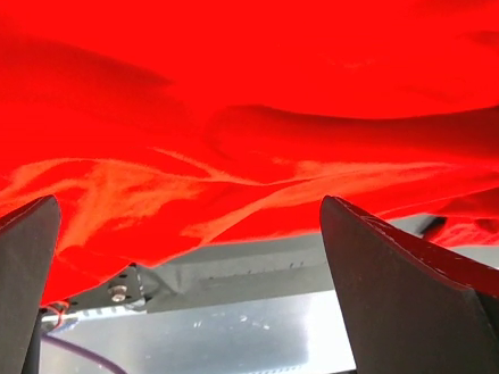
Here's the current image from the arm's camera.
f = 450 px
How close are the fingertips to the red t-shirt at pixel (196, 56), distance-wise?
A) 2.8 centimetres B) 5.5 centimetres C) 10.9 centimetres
B
